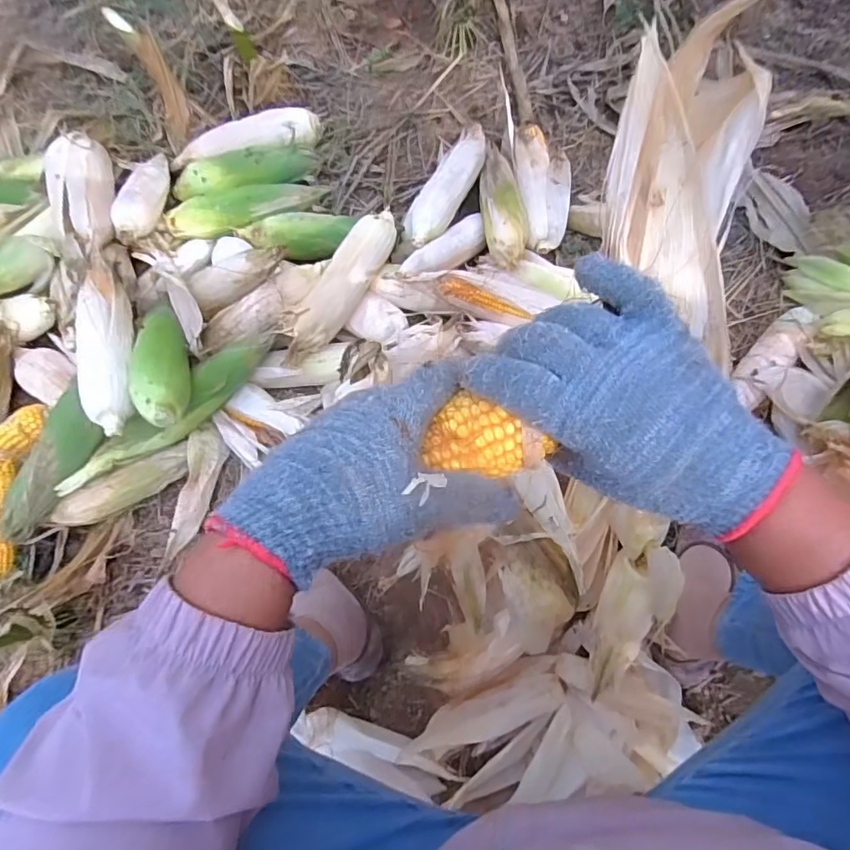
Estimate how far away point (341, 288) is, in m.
0.750
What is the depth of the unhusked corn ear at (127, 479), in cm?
73.6
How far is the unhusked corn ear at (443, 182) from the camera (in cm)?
84.4
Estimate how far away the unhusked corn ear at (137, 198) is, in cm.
85.7
